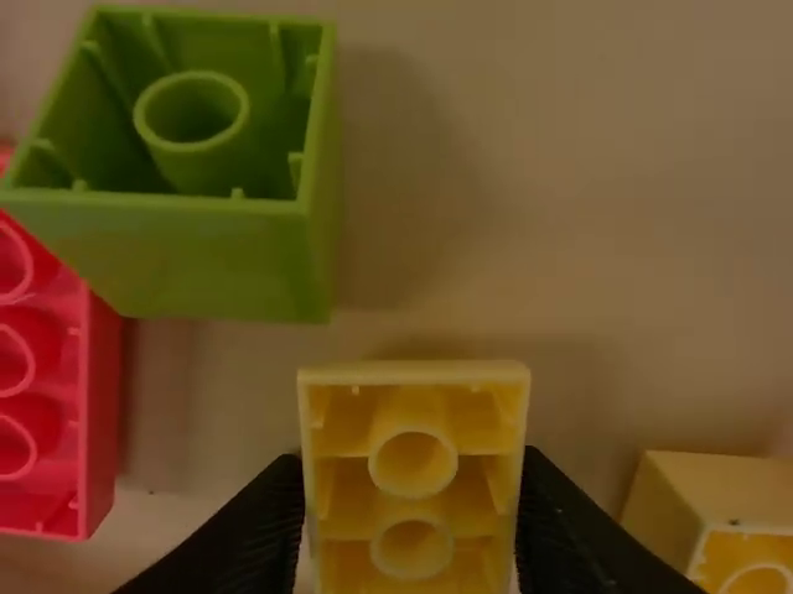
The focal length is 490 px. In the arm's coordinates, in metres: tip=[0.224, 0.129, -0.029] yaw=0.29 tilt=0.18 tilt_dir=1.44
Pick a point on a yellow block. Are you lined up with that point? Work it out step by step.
Yellow block: pixel (411, 460)
Where the gripper would land: (409, 477)
Gap right in the picture: about 0.000 m
Gap up in the picture: about 0.013 m
Picture right, in the arm's axes = (cos(yaw), sin(yaw)) = (cos(0.29), sin(0.29)) = (0.958, 0.286)
Picture up, in the arm's axes = (-sin(yaw), cos(yaw)) = (-0.286, 0.958)
Move = gap right * picture right + gap up * picture up = 0.000 * (0.958, 0.286) + 0.013 * (-0.286, 0.958) = (-0.004, 0.012) m
Goal = tip + move = (0.224, 0.129) + (-0.004, 0.012) = (0.220, 0.141) m
Length of the move = sqrt((-0.004)^2 + 0.012^2) = 0.013 m
Lined up (within 0.02 m)? 0.013 < 0.02, so yes
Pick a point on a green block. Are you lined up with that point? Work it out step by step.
Green block: pixel (224, 248)
Where the gripper would land: (409, 477)
Gap right in the picture: about -0.023 m
Gap up in the picture: about 0.051 m
Picture right, in the arm's axes = (cos(yaw), sin(yaw)) = (cos(0.29), sin(0.29)) = (0.958, 0.286)
Picture up, in the arm's axes = (-sin(yaw), cos(yaw)) = (-0.286, 0.958)
Move = gap right * picture right + gap up * picture up = -0.023 * (0.958, 0.286) + 0.051 * (-0.286, 0.958) = (-0.037, 0.042) m
Goal = tip + move = (0.224, 0.129) + (-0.037, 0.042) = (0.187, 0.171) m
Length of the move = sqrt((-0.037)^2 + 0.042^2) = 0.056 m
Lined up (within 0.02 m)? 0.056 >= 0.02, so no
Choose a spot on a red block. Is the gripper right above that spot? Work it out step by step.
Red block: pixel (92, 408)
Where the gripper would land: (409, 477)
Gap right in the picture: about -0.053 m
Gap up in the picture: about 0.021 m
Picture right, in the arm's axes = (cos(yaw), sin(yaw)) = (cos(0.29), sin(0.29)) = (0.958, 0.286)
Picture up, in the arm's axes = (-sin(yaw), cos(yaw)) = (-0.286, 0.958)
Move = gap right * picture right + gap up * picture up = -0.053 * (0.958, 0.286) + 0.021 * (-0.286, 0.958) = (-0.057, 0.005) m
Goal = tip + move = (0.224, 0.129) + (-0.057, 0.005) = (0.167, 0.134) m
Length of the move = sqrt((-0.057)^2 + 0.005^2) = 0.057 m
Lined up (within 0.02 m)? 0.057 >= 0.02, so no
